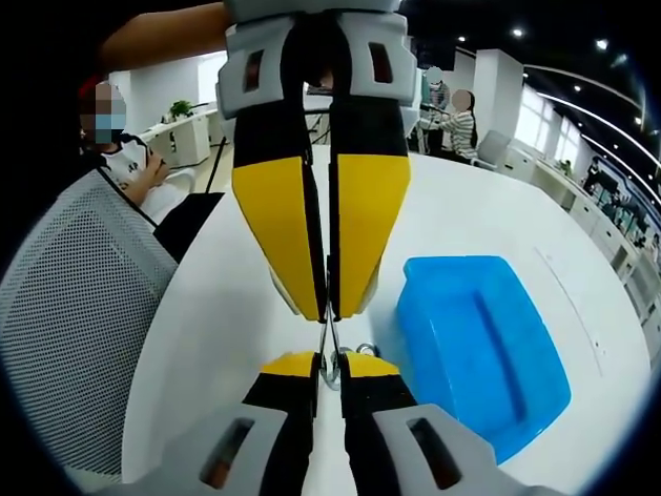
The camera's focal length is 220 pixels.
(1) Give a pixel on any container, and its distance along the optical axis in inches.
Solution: (480,348), 6in
